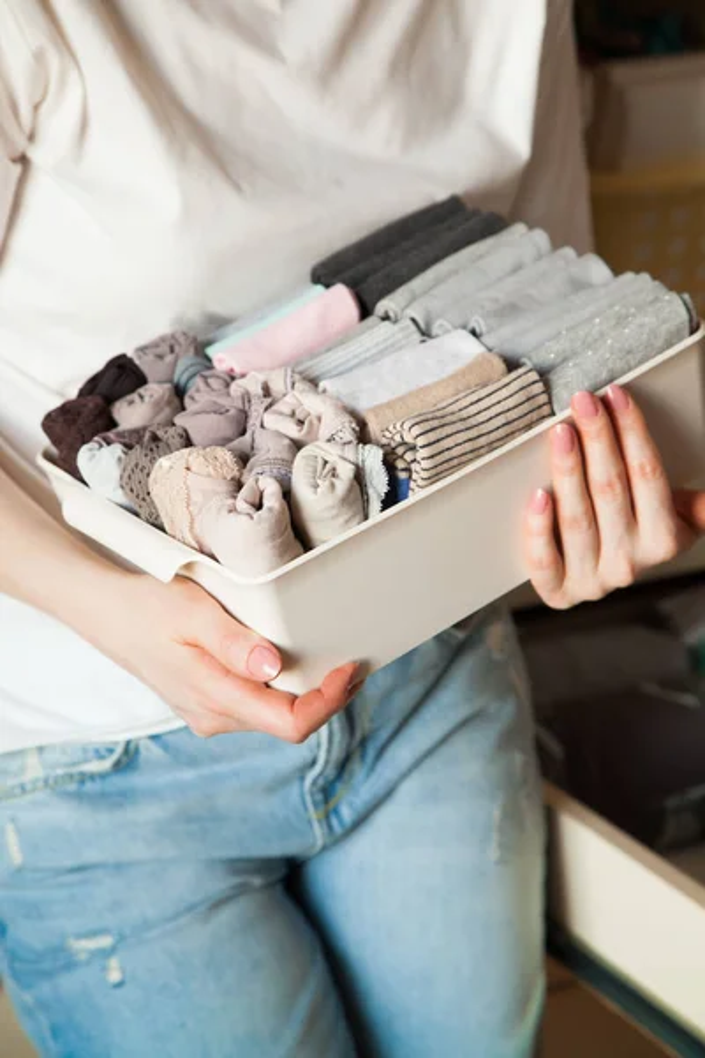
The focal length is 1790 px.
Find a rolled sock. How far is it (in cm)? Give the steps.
Pixel: (466, 427)
Edges: (395, 462), (545, 388)
Size in the image = √((545 - 395)² + (462 - 388)²) = 167 px
True size ≈ 10.3 cm
Depth = focal length × true size / size in the image = 1790 × 10.3 / 167 = 110.4 cm
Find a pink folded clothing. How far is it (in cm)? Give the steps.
Pixel: (291, 334)
Edges: (219, 369), (356, 304)
Size in the image = √((356 - 219)² + (369 - 304)²) = 152 px
True size ≈ 10.3 cm
Depth = focal length × true size / size in the image = 1790 × 10.3 / 152 = 121.3 cm
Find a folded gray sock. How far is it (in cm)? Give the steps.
Pixel: (476, 281)
Edges: (415, 321), (547, 235)
Size in the image = √((547 - 415)² + (321 - 235)²) = 158 px
True size ≈ 10.8 cm
Depth = focal length × true size / size in the image = 1790 × 10.8 / 158 = 122.4 cm
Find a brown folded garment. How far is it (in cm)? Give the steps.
Pixel: (434, 394)
Edges: (365, 427), (503, 360)
Size in the image = √((503 - 365)² + (427 - 360)²) = 153 px
True size ≈ 9.6 cm
Depth = focal length × true size / size in the image = 1790 × 9.6 / 153 = 112.3 cm
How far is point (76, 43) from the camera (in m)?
1.173
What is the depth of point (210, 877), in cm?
128.4
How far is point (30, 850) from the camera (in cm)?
127.4
